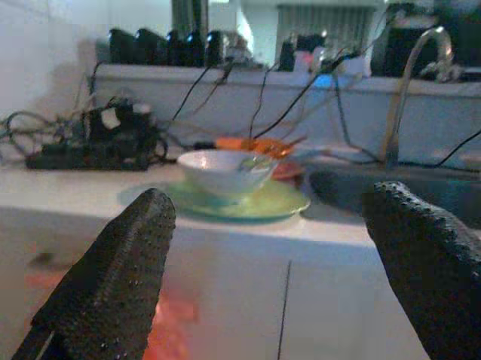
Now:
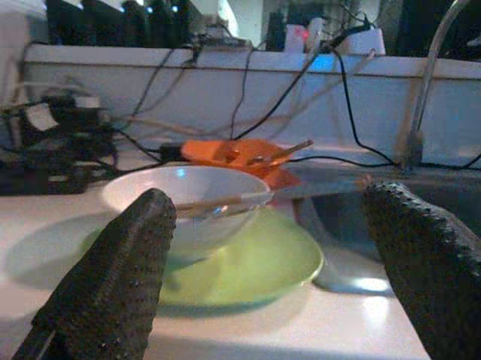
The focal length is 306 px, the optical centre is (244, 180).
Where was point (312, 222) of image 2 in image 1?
[307, 192]
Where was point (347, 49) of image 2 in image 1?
[341, 71]
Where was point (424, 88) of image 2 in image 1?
[401, 103]
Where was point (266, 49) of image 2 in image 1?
[279, 68]
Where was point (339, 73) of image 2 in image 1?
[335, 89]
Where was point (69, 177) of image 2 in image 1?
[137, 159]
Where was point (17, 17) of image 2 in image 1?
[89, 44]
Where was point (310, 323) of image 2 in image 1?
[297, 230]
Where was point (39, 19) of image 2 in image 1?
[104, 45]
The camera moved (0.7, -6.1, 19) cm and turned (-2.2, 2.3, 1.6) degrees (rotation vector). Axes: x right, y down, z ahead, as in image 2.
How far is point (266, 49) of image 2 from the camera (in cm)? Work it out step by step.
Match in image 1: (279, 68)
Lens distortion: small
Without the rotation = (279, 68) rotated by (2.2, -2.3, -1.6) degrees = (264, 54)
Shift in y = 54 − 49 = 5 px, too small to triangulate
Depth by eye ≈ 70.3 cm
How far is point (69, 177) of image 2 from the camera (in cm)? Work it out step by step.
Match in image 1: (137, 159)
Lens distortion: small
Without the rotation = (137, 159) rotated by (2.2, -2.3, -1.6) degrees = (122, 150)
Shift in x = 122 − 69 = 53 px
Pixels from centre = 122 − 244 = -122 px
Depth = (focal length × move right − pixels from centre × move ahead) ÷ shift = (306 × 0.7 − (-122) × 19) ÷ 53 = (214.2 − (-2318)) ÷ 53 = 2532.2 ÷ 53 = 47.8 cm
